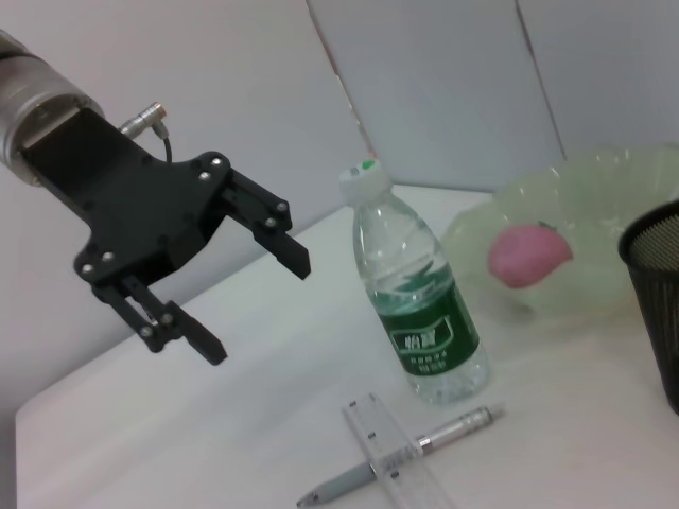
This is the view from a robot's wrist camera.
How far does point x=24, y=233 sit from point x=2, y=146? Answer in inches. About 19.3 in
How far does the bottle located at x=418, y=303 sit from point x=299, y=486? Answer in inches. About 6.0 in
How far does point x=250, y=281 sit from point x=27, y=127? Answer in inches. About 20.0 in
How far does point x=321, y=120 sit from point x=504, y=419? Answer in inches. About 24.8 in
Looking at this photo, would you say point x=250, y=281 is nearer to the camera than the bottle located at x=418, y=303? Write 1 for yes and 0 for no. 0
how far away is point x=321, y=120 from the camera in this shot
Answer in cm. About 95.2 cm
